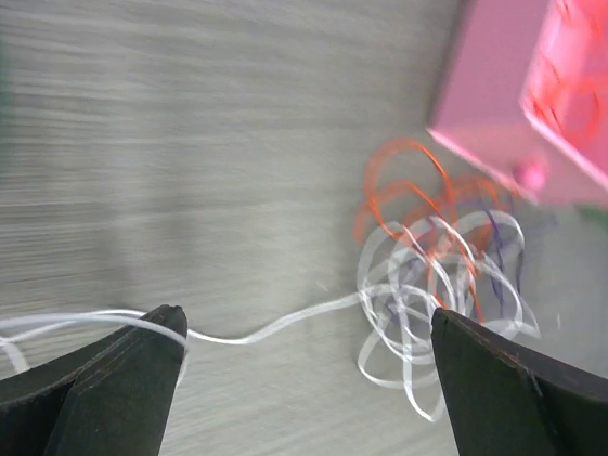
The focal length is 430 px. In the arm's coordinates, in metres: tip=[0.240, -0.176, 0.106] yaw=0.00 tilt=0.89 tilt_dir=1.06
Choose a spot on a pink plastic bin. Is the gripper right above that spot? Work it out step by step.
Pink plastic bin: pixel (483, 119)
Going straight down, the gripper lands at: (218, 276)
Gap right in the image ≈ 0.148 m
Gap up in the image ≈ 0.089 m
Image right, in the arm's axes = (cos(yaw), sin(yaw)) = (cos(0.00), sin(0.00)) = (1.000, 0.000)
Image up, in the arm's axes = (-sin(yaw), cos(yaw)) = (0.000, 1.000)
Move = gap right · image right + gap up · image up = 0.148 · (1.000, 0.000) + 0.089 · (0.000, 1.000) = (0.148, 0.089) m
Target = tip + move = (0.240, -0.176) + (0.148, 0.089) = (0.388, -0.087) m
Distance to move = √(0.148² + 0.089²) = 0.173 m
Lined up (within 0.02 m)? 0.173 ≥ 0.02, so no
